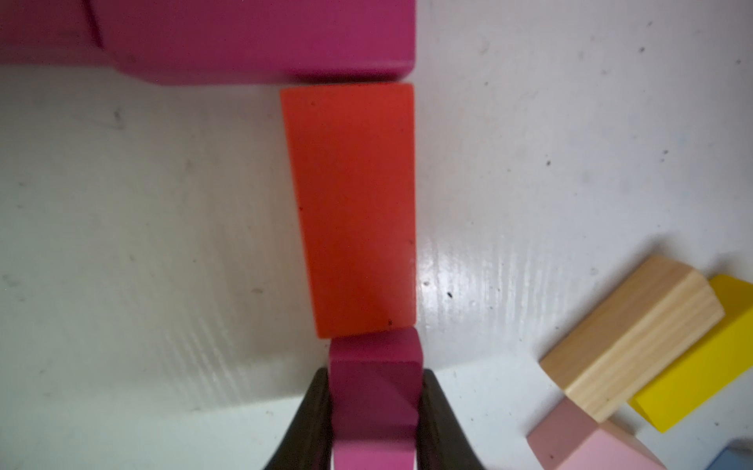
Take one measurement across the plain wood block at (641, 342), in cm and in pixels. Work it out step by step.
Physical span ≈ 3.2 cm
Edges: (603, 301), (664, 368)
Span in the image = √((664 - 603)² + (368 - 301)²) = 91 px
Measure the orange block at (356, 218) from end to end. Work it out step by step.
Physical span ≈ 5.9 cm
Edges: (346, 85), (366, 332)
Span in the image = √((366 - 346)² + (332 - 85)²) = 248 px
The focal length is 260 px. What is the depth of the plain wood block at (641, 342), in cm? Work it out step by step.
Distance from the camera = focal length × physical span / span in the image = 260 × 3.2 / 91 = 9.1 cm
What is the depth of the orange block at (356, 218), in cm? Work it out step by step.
Distance from the camera = focal length × physical span / span in the image = 260 × 5.9 / 248 = 6.2 cm
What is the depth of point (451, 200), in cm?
8.1
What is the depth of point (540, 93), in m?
0.073
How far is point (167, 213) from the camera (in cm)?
7.1
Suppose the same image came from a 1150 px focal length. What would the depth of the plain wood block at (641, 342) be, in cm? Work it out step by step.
Distance from the camera = focal length × physical span / span in the image = 1150 × 3.2 / 91 = 40.4 cm
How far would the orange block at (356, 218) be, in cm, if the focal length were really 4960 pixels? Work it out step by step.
Distance from the camera = focal length × physical span / span in the image = 4960 × 5.9 / 248 = 118.0 cm
